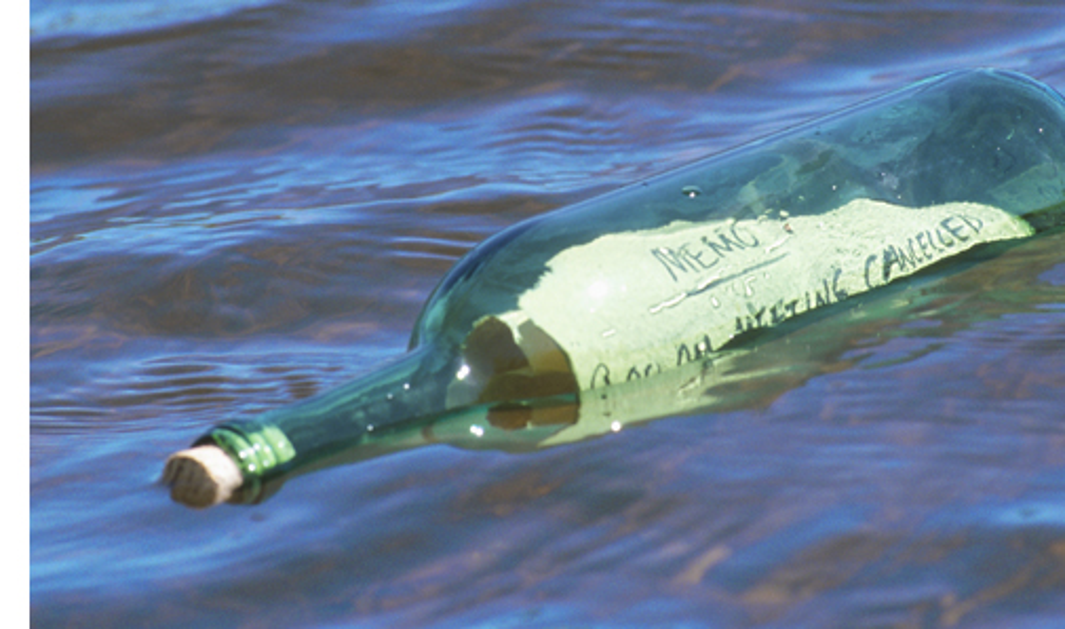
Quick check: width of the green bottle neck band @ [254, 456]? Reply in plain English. The physical width of the green bottle neck band @ [254, 456] comes out to 1.0 inches.
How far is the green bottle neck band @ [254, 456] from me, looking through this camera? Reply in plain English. The distance between the lens and the green bottle neck band @ [254, 456] is 25.1 inches.
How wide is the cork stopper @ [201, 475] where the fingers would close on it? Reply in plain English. To grasp the cork stopper @ [201, 475], the gripper must open about 0.8 inches.
